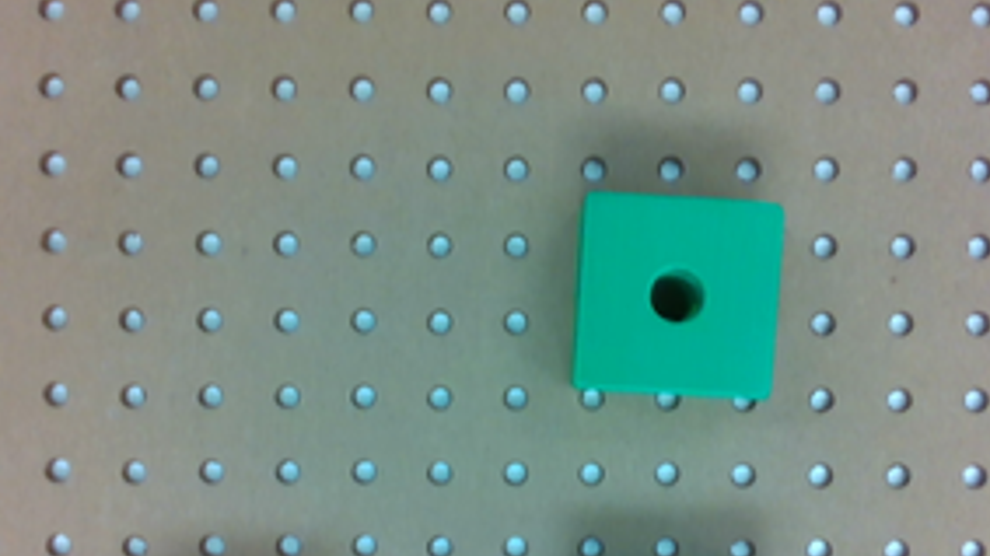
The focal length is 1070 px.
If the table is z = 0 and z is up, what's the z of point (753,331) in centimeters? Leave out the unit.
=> 3.1
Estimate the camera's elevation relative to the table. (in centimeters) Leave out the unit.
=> 35.7
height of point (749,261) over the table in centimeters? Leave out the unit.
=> 3.1
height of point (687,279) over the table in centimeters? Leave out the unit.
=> 2.3
